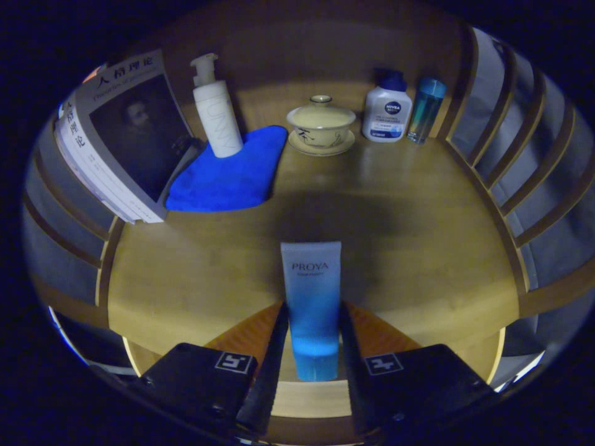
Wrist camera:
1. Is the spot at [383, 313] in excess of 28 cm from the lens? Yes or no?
No.
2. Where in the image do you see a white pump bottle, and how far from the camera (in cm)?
[215, 114], 20.2 cm
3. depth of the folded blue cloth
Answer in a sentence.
The camera is 21.3 cm from the folded blue cloth.
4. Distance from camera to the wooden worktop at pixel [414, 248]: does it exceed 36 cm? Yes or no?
No.
